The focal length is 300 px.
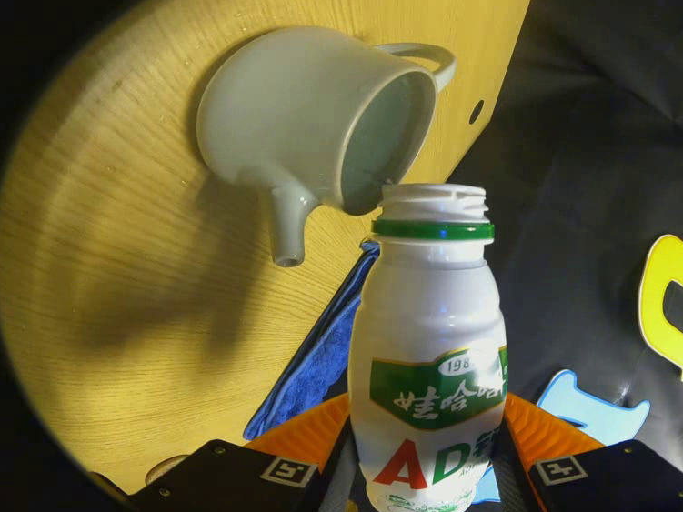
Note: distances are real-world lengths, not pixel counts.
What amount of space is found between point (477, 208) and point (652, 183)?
2.177 ft

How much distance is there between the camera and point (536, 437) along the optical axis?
68 mm

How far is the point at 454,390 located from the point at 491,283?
1.59 inches

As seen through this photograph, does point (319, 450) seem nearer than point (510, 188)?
Yes

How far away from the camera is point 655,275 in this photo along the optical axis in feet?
0.938

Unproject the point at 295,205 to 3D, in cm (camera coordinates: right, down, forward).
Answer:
(-1.6, -1.9, 9.4)

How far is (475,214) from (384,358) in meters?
0.056

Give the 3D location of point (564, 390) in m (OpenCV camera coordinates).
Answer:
(0.329, 0.243, 0.302)

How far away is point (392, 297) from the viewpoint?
0.267 feet

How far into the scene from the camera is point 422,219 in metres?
0.079

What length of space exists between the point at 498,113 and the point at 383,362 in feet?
2.032

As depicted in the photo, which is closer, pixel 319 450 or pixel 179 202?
pixel 319 450

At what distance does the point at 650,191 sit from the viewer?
327mm

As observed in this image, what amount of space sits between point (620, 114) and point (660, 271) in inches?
15.81

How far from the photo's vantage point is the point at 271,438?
9.1 centimetres

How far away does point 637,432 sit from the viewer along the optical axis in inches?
8.44

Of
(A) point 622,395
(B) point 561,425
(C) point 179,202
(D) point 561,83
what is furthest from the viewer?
(D) point 561,83

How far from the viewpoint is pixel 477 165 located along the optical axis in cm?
48.3

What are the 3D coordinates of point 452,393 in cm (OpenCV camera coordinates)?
(3.1, 4.7, 7.3)

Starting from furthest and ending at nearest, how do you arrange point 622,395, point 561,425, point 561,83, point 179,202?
point 561,83 → point 622,395 → point 179,202 → point 561,425

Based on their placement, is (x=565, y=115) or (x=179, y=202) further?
(x=565, y=115)

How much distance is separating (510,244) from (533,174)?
0.182 meters

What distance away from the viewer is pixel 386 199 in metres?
0.089
